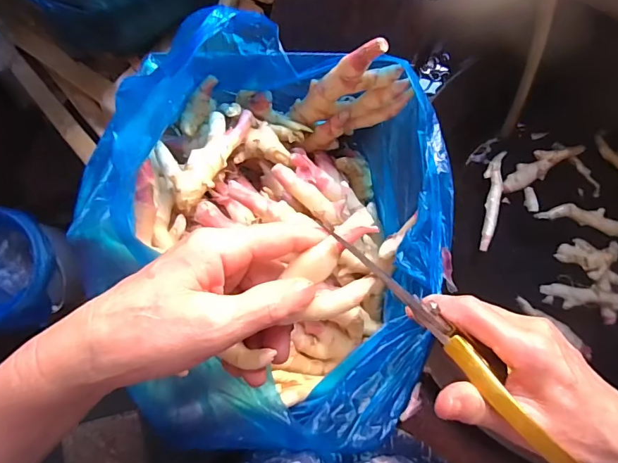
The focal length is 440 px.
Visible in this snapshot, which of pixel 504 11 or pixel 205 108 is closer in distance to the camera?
pixel 205 108

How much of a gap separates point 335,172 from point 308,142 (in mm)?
45

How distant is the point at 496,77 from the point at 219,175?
18.64 inches

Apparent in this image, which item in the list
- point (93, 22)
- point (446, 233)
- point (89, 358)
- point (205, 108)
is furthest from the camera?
point (93, 22)

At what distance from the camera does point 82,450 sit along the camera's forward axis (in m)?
1.349

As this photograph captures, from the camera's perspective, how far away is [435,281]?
13.77 inches

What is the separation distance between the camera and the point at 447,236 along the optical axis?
1.194 feet

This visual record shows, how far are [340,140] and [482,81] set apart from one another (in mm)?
322

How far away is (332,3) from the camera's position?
0.429 m

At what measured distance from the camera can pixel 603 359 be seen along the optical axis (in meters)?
0.616

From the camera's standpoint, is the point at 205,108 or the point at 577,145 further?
the point at 577,145

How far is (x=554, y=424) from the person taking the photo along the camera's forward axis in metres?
0.250

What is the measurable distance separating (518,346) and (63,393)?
9.47 inches

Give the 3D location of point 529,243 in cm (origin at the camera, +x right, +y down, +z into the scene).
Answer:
(33.3, 1.6, 64.0)

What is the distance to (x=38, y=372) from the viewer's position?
0.684 ft

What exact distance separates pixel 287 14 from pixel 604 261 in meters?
0.564

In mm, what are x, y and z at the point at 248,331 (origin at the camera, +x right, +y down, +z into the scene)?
(-29, 48, 222)

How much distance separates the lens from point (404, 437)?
37.8cm

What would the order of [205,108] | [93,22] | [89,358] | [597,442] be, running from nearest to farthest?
1. [89,358]
2. [597,442]
3. [205,108]
4. [93,22]

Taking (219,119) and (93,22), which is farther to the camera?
(93,22)

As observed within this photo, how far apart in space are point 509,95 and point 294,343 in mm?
515

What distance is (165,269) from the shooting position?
22.1cm

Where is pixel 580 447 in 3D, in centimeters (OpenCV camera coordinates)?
(15.4, 12.2, 24.7)
